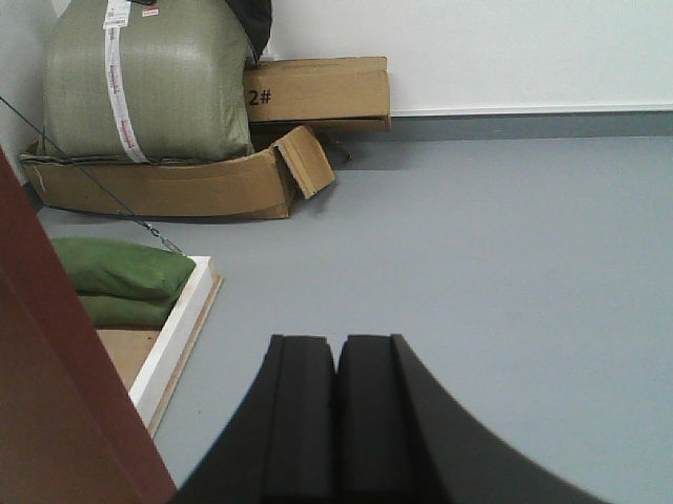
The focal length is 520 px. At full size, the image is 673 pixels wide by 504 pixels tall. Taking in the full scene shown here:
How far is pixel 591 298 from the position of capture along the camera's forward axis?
1371 mm

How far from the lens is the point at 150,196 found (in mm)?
1757

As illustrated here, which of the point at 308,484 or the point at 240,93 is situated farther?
the point at 240,93

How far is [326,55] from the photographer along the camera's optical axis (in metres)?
1.999

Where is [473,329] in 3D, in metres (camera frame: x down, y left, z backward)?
(0.240, -0.348, -1.322)

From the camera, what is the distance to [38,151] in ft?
5.442

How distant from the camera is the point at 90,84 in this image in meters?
1.558

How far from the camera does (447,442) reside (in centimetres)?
8.7

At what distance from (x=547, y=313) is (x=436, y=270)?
1.035ft

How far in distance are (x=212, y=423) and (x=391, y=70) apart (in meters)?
1.429

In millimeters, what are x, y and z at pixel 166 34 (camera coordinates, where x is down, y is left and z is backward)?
(-593, 499, -1553)

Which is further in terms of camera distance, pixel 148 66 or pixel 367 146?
pixel 367 146

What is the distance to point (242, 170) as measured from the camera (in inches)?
64.41

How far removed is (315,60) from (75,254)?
109.1 centimetres

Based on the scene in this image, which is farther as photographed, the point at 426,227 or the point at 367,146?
the point at 367,146

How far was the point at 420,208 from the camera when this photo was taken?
69.71 inches

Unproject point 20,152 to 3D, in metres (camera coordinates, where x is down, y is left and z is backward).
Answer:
(-0.288, 1.109, -1.853)

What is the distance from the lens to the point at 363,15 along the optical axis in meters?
1.891

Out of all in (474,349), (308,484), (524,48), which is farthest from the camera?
(524,48)

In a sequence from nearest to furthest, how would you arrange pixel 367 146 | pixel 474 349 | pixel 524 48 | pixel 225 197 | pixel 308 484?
pixel 308 484, pixel 474 349, pixel 225 197, pixel 524 48, pixel 367 146

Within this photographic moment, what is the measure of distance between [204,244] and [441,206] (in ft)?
2.627

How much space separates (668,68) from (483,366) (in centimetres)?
137.6

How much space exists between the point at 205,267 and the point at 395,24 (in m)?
1.118
